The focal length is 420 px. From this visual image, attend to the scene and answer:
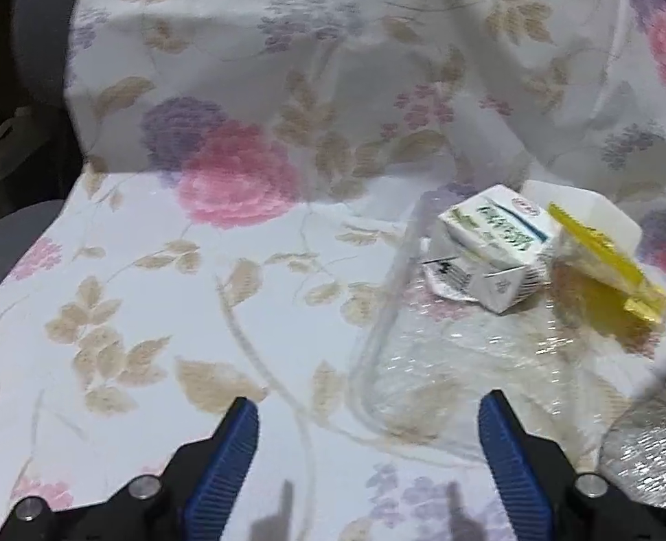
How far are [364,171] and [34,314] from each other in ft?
0.919

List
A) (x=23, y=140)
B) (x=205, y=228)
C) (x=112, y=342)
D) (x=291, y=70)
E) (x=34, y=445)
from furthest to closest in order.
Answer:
(x=23, y=140)
(x=205, y=228)
(x=291, y=70)
(x=112, y=342)
(x=34, y=445)

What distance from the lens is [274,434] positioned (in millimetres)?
186

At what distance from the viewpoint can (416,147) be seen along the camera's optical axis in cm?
34.0

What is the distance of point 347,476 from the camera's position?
0.558 ft

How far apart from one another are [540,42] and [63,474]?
425mm

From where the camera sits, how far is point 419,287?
27.7 centimetres

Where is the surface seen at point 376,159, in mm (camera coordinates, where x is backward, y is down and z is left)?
(-346, -94, -36)

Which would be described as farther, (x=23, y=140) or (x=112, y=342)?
(x=23, y=140)

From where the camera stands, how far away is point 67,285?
0.850 ft

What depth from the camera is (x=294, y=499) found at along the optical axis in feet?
0.529

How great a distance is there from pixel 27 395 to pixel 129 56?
25.3 centimetres

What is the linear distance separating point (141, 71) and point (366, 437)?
30.6 cm

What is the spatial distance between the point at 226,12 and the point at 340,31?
8.6 cm

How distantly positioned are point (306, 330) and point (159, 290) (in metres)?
0.106

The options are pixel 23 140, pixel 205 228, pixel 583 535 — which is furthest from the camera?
pixel 23 140

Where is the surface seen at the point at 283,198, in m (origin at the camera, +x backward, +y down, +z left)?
(-0.362, -0.063, 0.043)

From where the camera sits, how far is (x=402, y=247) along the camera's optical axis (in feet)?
1.045

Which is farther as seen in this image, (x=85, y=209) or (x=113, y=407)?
(x=85, y=209)

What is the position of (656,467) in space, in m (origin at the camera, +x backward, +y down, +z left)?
(-0.175, 0.114, -0.191)

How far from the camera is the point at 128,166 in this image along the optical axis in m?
0.349

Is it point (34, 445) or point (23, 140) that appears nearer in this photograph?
point (34, 445)

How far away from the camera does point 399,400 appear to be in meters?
0.203
